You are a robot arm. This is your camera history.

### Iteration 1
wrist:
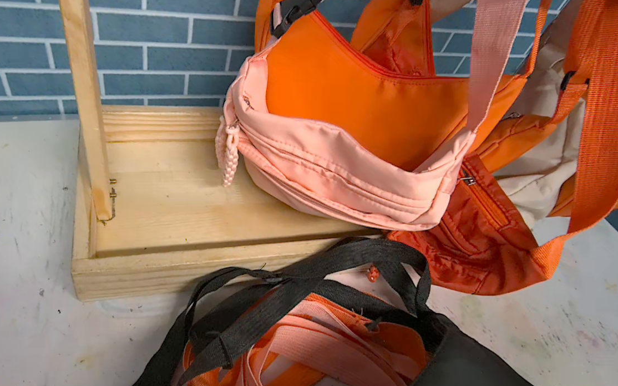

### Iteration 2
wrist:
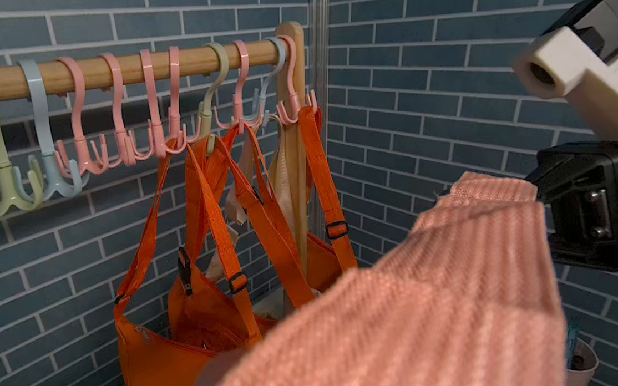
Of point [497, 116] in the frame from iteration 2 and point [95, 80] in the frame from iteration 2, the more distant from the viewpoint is point [497, 116] in the frame from iteration 2.
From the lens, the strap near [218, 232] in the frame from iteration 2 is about 474 mm away.
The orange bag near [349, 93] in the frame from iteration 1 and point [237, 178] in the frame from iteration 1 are 174 mm apart.
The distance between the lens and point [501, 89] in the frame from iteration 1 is 358 mm.
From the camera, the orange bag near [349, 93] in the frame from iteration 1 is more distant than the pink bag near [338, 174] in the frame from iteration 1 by 91 mm.
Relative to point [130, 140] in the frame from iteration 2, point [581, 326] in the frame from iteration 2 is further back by 342 mm.
